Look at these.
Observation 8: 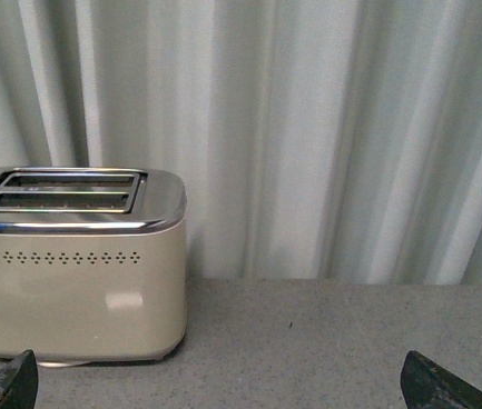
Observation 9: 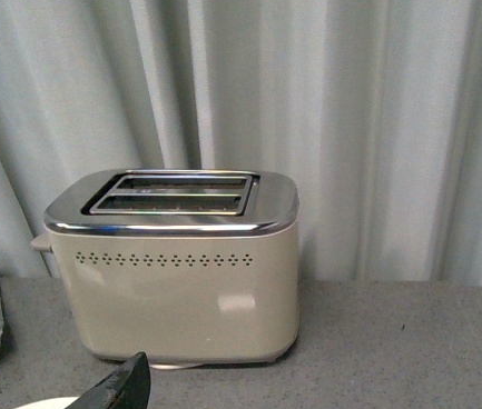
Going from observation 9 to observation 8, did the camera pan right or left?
right
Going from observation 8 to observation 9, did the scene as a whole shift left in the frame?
no
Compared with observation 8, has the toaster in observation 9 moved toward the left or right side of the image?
right
